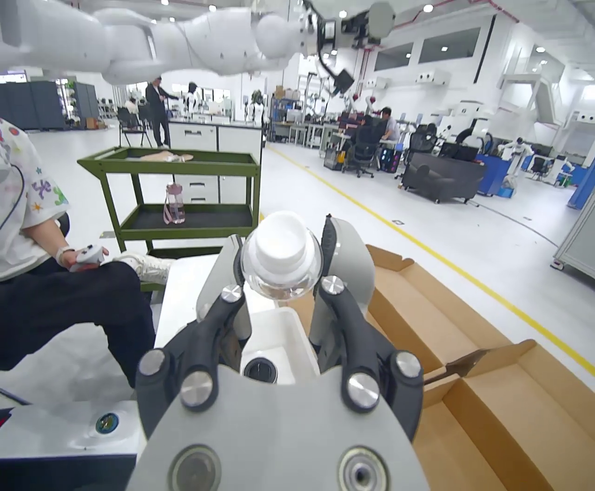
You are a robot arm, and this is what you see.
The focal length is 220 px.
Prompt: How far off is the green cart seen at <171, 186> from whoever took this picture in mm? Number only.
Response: 1117

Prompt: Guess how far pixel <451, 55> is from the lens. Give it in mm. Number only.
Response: 4496

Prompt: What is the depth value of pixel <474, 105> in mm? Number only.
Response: 2806

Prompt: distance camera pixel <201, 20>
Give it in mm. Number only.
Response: 412

